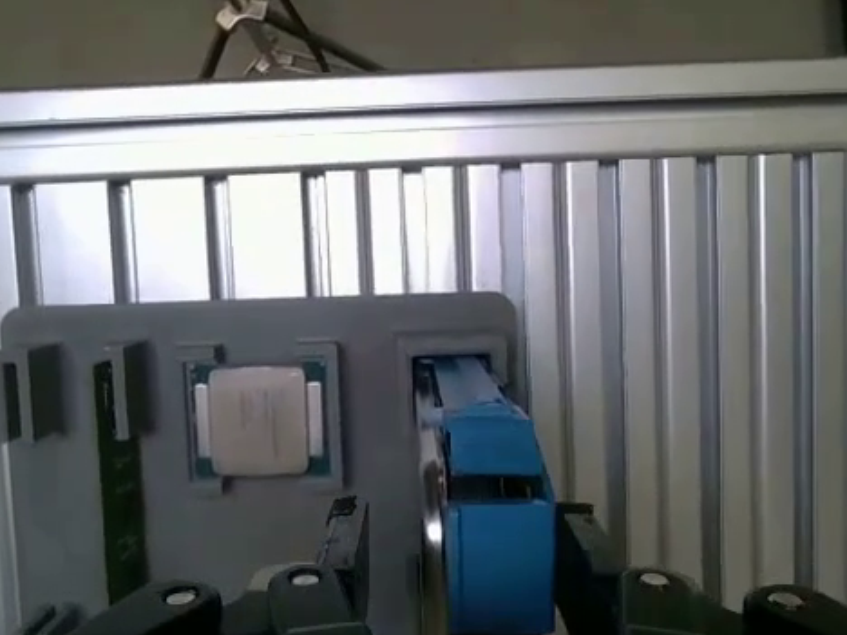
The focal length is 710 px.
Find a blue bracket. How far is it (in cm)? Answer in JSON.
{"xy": [500, 507], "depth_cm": 13.4}
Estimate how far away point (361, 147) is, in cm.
28.7
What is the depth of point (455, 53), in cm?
102.9
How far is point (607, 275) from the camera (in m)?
0.293
